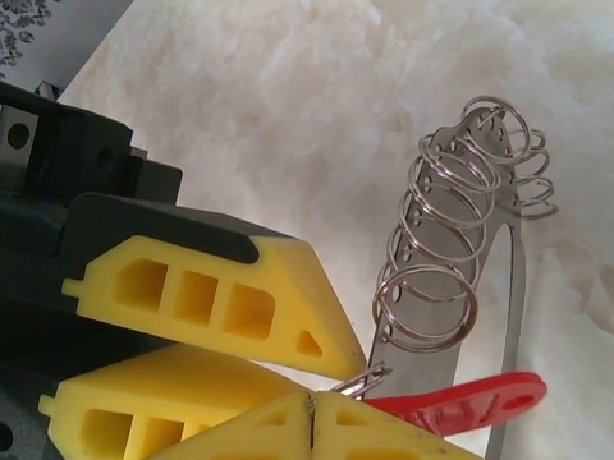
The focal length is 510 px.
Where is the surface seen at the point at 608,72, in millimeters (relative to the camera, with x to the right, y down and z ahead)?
(132, -69, 218)

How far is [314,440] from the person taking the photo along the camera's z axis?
7.3 centimetres

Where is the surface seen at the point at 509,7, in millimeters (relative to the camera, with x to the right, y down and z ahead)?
(105, -115, 257)

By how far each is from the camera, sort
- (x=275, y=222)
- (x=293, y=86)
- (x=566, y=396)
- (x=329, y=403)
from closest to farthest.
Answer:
(x=329, y=403) → (x=566, y=396) → (x=275, y=222) → (x=293, y=86)

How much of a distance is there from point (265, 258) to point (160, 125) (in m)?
0.347

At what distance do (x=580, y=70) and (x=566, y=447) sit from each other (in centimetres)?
16.1

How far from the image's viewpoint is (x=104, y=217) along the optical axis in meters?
0.104

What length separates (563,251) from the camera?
207 mm

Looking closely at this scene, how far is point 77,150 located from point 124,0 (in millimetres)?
531

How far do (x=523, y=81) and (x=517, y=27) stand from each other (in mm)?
32

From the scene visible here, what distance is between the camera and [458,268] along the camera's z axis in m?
0.144

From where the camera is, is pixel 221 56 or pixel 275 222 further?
pixel 221 56

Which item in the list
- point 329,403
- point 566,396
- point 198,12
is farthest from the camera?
point 198,12

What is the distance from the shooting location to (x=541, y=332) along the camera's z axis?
0.203m

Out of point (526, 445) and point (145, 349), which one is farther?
point (526, 445)

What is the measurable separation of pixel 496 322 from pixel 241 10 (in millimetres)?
313

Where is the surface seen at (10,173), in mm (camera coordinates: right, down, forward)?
(-71, -14, 121)

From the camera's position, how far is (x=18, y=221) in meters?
0.106

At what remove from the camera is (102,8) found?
0.574 metres

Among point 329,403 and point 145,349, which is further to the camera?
point 145,349

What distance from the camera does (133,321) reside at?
0.343ft

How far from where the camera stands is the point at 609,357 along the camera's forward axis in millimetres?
187

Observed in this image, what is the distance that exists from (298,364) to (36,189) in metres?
0.082
